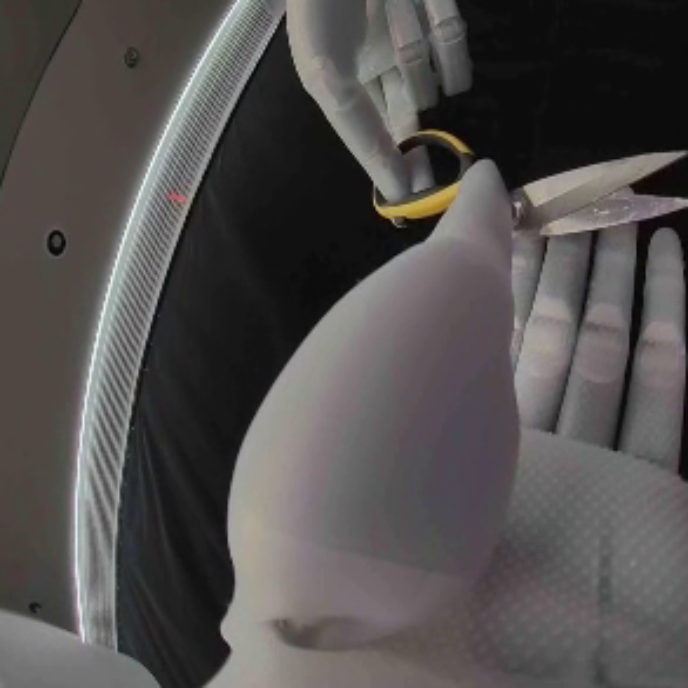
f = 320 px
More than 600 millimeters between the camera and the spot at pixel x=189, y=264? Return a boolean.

true

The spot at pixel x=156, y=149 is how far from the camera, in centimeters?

114.5 centimeters

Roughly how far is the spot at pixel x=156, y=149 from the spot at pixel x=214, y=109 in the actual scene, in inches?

11.7 inches

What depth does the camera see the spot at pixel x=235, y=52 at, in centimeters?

119.2 centimeters

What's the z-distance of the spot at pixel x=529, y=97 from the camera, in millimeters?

508 millimeters

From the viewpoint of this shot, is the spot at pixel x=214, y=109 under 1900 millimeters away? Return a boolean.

true

